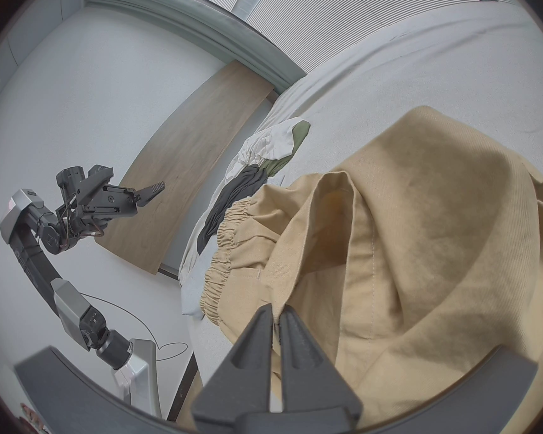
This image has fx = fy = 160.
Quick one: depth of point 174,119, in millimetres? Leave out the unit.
771
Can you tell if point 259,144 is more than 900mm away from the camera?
no
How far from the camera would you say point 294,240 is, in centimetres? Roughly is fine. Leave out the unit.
10
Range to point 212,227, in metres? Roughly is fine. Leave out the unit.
0.44
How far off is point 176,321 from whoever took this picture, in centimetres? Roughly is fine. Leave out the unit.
81
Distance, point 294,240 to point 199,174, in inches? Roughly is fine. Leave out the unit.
35
